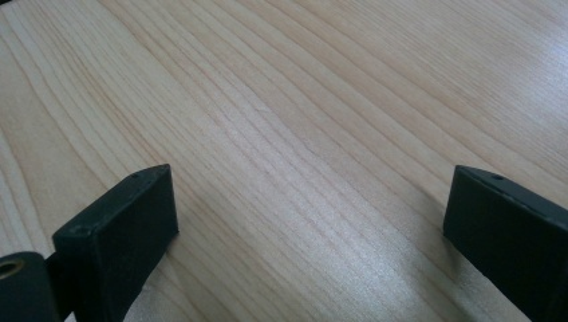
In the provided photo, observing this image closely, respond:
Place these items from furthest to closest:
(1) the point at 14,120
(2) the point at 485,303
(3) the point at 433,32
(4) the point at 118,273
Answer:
(3) the point at 433,32, (1) the point at 14,120, (2) the point at 485,303, (4) the point at 118,273

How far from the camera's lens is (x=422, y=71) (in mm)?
128

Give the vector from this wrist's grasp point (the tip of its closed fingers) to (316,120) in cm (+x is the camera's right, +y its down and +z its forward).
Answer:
(0.4, -2.3, 0.4)

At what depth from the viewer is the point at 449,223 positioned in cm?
9.1

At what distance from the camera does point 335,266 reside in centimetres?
9.1

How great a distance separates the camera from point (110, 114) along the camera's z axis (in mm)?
118

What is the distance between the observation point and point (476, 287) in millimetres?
88

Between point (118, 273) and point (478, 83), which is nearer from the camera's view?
point (118, 273)

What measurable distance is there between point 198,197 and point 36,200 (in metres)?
0.057

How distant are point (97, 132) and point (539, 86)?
18.4cm

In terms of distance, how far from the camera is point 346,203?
0.100m

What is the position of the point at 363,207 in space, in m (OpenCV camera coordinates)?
(0.027, 0.016, 0.100)

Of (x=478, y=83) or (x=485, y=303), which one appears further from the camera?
(x=478, y=83)

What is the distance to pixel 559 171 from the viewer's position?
106 millimetres

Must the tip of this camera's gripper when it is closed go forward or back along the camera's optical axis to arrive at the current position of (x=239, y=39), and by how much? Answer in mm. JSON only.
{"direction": "forward", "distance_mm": 25}

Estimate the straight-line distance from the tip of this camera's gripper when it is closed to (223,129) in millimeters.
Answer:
37

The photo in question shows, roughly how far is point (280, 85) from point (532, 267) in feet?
0.326

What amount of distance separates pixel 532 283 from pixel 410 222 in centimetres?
3.8

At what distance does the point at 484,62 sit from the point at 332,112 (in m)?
0.076

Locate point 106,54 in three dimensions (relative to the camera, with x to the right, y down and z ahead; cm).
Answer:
(-8.1, -4.9, 13.3)

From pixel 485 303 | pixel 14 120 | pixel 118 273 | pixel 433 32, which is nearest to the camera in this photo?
pixel 118 273

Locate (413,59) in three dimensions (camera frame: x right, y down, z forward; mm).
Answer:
(59, -46, 131)

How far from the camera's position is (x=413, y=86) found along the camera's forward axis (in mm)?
124

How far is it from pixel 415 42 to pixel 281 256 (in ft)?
0.378

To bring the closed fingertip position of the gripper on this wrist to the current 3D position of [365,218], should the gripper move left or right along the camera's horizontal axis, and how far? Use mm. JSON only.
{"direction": "right", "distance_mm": 19}

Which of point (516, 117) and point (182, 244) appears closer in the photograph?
point (182, 244)

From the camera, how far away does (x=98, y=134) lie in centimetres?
11.3
